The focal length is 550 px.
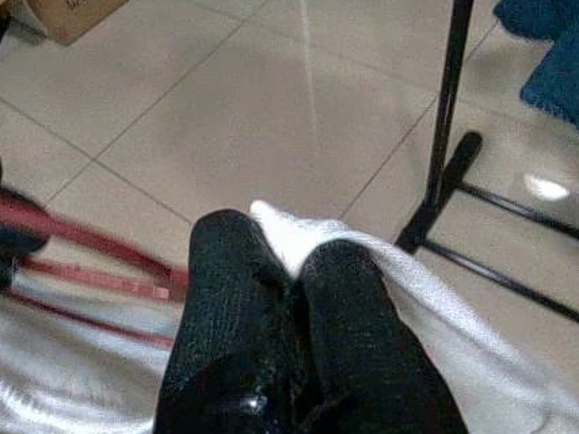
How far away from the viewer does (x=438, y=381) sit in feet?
0.217

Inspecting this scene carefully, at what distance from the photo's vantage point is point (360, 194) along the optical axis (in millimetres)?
1023

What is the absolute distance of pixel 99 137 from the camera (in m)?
1.205

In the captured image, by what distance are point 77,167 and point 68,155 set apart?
49 millimetres

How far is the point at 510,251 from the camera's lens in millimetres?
931

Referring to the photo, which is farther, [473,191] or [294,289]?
[473,191]

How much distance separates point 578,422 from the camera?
14.7 cm

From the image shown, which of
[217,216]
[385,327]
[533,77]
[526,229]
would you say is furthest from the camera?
[526,229]

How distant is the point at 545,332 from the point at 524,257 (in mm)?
130

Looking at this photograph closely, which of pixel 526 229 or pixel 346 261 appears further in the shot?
pixel 526 229

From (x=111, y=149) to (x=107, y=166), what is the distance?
4.5 cm

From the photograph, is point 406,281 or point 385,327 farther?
point 406,281

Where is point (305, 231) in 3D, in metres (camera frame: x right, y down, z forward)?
(0.002, 0.002, 0.089)

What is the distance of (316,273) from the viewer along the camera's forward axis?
0.079 meters

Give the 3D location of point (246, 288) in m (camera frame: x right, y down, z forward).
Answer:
(-0.006, 0.009, 0.070)

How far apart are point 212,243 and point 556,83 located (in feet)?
1.684

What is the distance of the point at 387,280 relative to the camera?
99 millimetres

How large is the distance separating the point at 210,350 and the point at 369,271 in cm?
2.9

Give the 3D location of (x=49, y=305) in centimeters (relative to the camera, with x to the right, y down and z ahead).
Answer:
(-8.5, 3.1, 18.6)

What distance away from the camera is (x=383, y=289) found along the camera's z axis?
0.078 m

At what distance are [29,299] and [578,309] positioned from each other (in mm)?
868

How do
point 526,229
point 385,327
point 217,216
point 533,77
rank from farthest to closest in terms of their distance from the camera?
point 526,229, point 533,77, point 217,216, point 385,327

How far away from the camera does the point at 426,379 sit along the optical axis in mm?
65
